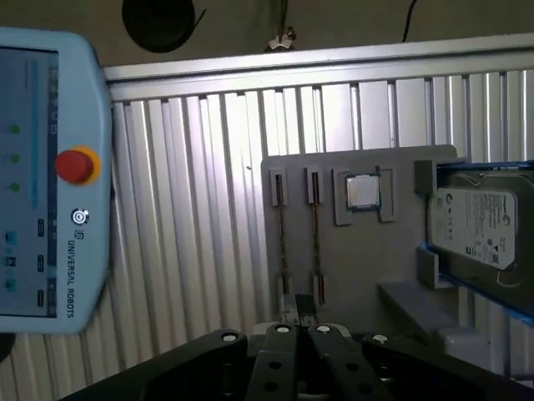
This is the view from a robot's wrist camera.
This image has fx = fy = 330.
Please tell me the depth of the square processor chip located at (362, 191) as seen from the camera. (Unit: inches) Close to 13 in.
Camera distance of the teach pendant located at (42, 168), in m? Close to 0.32 m.
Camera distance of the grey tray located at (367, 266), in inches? Looks like 14 in.
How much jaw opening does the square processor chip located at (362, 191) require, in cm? About 3 cm.
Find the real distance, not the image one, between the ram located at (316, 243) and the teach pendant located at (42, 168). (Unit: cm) Approximately 28 cm.
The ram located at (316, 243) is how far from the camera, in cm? The camera is 35 cm from the ram located at (316, 243).
